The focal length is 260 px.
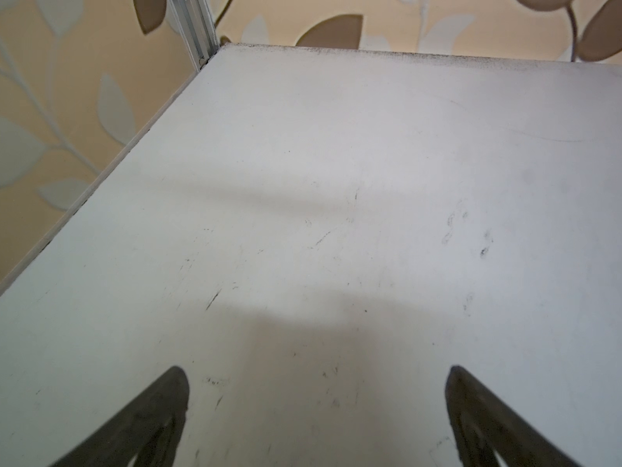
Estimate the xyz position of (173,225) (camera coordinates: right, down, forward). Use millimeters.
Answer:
(-104, -6, 200)

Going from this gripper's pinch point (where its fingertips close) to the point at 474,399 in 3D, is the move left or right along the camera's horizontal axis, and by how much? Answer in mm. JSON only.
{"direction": "right", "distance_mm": 47}

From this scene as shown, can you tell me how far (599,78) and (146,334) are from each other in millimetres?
468

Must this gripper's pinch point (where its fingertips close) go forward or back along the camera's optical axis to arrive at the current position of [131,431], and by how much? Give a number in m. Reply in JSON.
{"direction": "back", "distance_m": 0.027}

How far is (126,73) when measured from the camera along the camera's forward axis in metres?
0.308

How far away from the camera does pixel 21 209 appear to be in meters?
0.238

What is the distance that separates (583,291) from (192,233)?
0.837 ft

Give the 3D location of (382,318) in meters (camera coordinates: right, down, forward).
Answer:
(0.042, 0.046, 0.151)

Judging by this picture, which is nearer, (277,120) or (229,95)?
(277,120)

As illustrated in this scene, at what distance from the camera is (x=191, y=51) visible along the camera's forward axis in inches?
15.43

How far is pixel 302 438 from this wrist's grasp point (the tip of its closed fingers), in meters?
0.050

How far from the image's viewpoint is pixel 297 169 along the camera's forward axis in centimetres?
22.4

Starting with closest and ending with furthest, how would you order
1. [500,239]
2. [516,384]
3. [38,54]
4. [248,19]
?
[516,384]
[500,239]
[38,54]
[248,19]

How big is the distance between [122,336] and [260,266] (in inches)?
3.44

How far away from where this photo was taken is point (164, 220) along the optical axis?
0.667 feet

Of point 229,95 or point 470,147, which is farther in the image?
point 229,95

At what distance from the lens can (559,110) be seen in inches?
9.58

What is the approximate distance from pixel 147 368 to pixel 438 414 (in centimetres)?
15.4

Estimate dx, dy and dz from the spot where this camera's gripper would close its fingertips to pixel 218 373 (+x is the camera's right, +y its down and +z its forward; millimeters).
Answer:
(-52, 20, 48)

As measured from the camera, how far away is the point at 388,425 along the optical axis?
0.124 metres

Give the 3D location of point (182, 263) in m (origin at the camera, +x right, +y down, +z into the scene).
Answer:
(-0.088, 0.019, 0.181)

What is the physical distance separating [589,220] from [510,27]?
256mm

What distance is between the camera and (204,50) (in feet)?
1.299

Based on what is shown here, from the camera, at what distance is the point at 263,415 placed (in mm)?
130

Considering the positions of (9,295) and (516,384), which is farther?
(9,295)

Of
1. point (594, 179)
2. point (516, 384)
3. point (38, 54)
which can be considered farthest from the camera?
point (38, 54)

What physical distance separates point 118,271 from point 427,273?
20.6cm
